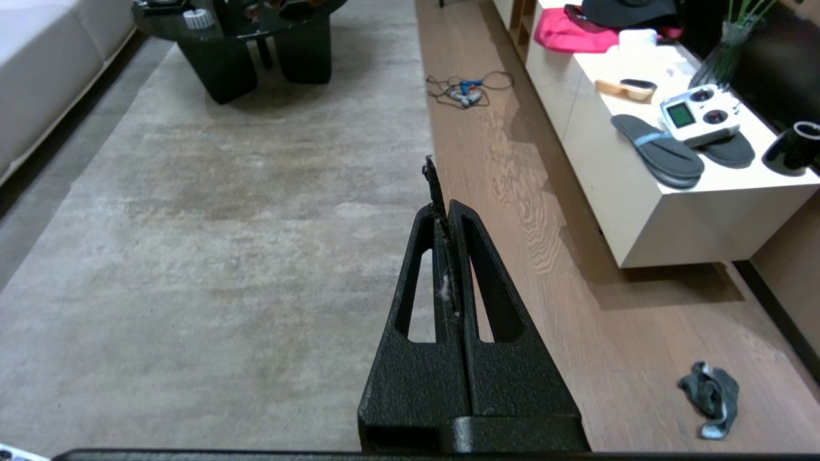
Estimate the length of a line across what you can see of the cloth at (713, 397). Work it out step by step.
True span ≈ 10.6 cm
Edge pixels: (694, 406), (738, 387)
Span in pixels = √((738 - 694)² + (406 - 387)²) = 48 px
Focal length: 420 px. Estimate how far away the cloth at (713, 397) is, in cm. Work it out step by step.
Depth = focal length × true span / span in pixels = 420 × 10.6 / 48 = 92.8 cm
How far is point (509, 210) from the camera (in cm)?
144.8
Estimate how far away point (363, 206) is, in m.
1.475
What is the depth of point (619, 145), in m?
1.089
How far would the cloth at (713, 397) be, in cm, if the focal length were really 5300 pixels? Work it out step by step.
Depth = focal length × true span / span in pixels = 5300 × 10.6 / 48 = 1170.4 cm
